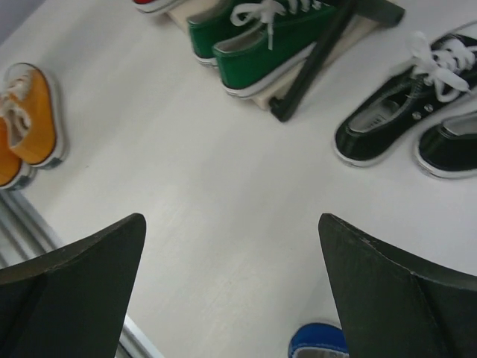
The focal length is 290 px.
**Is the gripper more to the left than the blue shoe at pixel <317, 339> is?**
yes

**how far from the black shoe at pixel <446, 148> are the gripper tips right now
Give it in cm.**
27.2

**Please report the distance between the lens and the blue shoe at pixel <317, 339>. Give it in cm.**
25.8

